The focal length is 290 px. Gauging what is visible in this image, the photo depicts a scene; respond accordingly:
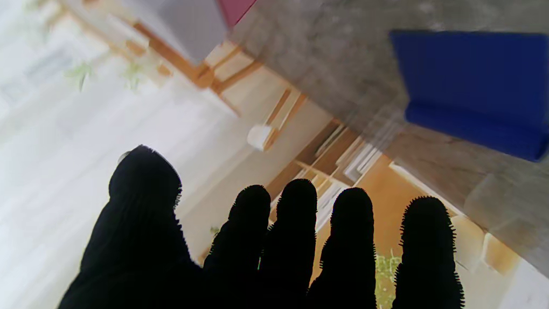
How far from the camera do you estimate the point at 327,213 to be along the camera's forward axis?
477 mm

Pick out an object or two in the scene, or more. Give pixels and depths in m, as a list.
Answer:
- scraper (473, 88): 0.224 m

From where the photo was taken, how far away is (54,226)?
1.526 feet

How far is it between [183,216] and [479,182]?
41.9 cm

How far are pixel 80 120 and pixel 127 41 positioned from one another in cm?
20.1

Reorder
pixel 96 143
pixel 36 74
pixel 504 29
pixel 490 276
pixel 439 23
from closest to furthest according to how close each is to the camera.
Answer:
pixel 504 29
pixel 439 23
pixel 490 276
pixel 96 143
pixel 36 74

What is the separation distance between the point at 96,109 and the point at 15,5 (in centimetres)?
38.2

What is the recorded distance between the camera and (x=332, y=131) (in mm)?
549

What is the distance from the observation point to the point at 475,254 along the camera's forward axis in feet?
1.525

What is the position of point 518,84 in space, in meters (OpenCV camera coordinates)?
(0.160, -0.045, 0.195)

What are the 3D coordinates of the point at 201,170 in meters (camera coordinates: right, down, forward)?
(-0.126, 0.027, 0.506)

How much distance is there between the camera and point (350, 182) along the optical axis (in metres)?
0.505

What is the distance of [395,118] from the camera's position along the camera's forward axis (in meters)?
0.383

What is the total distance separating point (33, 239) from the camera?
1.502 ft

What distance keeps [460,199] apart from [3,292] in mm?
715

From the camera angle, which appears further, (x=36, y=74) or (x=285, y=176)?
(x=36, y=74)

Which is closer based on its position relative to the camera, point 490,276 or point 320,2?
point 320,2

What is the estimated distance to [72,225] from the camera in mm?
466
